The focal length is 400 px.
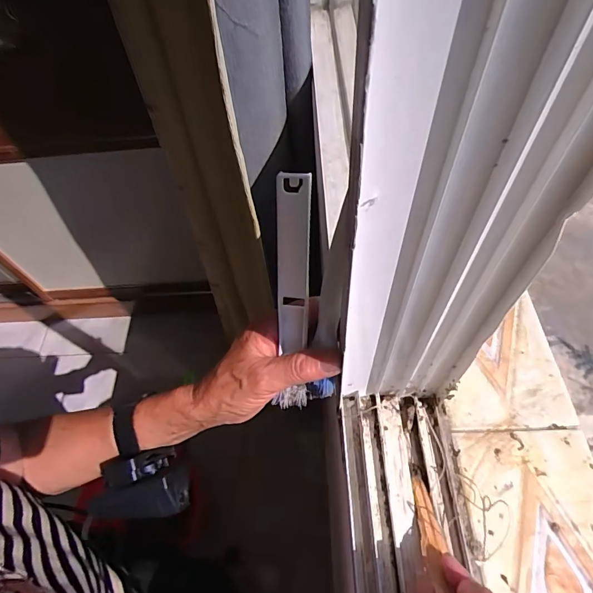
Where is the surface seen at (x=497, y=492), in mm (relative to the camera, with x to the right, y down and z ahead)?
(141, 138, 282)

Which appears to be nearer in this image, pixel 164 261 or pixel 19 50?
pixel 19 50

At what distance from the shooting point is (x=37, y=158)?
91.0 cm

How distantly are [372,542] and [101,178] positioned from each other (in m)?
0.99

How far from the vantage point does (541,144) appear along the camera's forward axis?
0.12 meters

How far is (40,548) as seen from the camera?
0.27 metres

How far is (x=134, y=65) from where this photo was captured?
1.962 feet

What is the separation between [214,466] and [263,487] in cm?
17.7

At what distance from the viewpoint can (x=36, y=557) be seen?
263mm

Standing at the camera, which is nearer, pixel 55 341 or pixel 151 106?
pixel 151 106

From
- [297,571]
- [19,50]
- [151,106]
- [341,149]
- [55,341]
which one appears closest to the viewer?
[341,149]

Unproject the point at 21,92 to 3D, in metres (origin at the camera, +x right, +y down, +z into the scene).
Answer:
(-0.540, -0.401, 0.789)

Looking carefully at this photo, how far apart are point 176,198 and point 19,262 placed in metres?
0.63

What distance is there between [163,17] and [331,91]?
0.717 ft

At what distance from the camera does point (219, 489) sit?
1.29 metres

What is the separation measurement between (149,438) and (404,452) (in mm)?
193

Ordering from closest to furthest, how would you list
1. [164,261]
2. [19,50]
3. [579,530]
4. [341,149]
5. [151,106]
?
1. [579,530]
2. [341,149]
3. [151,106]
4. [19,50]
5. [164,261]

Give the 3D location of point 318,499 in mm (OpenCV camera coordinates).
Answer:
(71, 657, 1298)

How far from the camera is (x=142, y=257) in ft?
4.13

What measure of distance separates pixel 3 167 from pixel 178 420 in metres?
0.99

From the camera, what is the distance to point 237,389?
0.27 meters

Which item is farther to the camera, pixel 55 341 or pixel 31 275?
pixel 55 341

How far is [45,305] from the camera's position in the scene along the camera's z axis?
1.43 m
